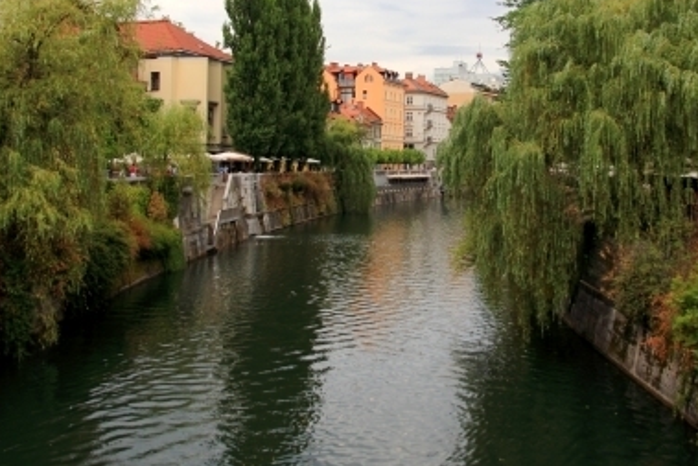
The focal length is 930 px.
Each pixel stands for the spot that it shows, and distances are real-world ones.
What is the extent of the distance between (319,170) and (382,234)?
1330 cm

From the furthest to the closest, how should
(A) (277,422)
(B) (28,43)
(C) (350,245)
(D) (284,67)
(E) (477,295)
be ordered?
1. (D) (284,67)
2. (C) (350,245)
3. (E) (477,295)
4. (B) (28,43)
5. (A) (277,422)

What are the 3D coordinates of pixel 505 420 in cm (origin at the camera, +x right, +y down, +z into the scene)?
(278, 332, 1665)

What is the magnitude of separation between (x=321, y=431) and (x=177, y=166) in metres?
24.7

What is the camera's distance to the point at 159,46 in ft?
200

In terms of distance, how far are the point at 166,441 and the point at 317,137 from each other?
147 ft

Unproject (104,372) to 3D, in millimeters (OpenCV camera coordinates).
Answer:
(-5210, 2960, 20239)

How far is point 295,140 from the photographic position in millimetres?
57082

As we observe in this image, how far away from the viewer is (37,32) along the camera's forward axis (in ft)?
66.0

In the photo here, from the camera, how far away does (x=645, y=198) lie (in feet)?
61.6

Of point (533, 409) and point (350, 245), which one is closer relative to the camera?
point (533, 409)

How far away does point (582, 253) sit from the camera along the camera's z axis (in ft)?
68.4

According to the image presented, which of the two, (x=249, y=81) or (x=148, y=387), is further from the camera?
(x=249, y=81)

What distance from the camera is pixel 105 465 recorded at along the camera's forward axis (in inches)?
574

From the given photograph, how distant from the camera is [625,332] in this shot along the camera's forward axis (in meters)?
19.5

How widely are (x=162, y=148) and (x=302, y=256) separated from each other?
7905mm

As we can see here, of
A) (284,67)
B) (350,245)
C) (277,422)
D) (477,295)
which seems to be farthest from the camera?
(284,67)

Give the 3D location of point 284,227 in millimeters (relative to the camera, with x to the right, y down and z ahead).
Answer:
(-3850, -368, 56023)

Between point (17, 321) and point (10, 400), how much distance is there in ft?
10.4

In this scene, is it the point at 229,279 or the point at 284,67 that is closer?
the point at 229,279

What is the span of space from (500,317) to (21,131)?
13456 millimetres

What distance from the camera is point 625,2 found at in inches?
799

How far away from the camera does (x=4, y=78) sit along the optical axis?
20.1 m
